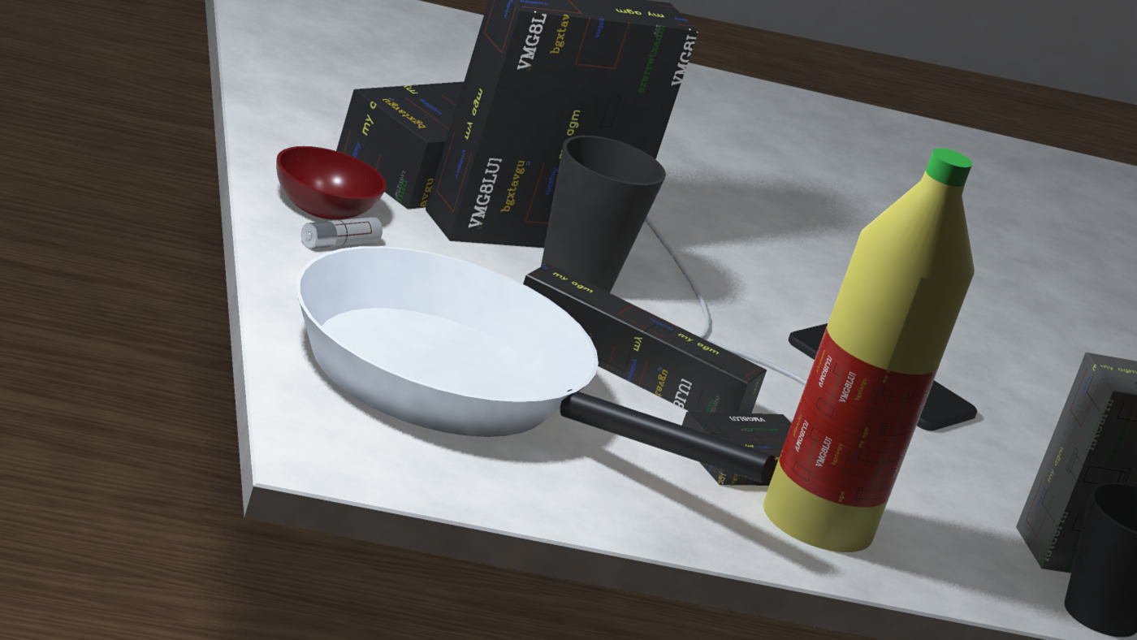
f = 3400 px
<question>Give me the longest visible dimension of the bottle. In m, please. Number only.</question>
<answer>0.32</answer>
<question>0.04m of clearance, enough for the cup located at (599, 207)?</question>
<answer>No.</answer>
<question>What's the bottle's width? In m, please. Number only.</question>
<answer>0.09</answer>
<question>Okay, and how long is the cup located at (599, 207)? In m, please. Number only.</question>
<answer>0.12</answer>
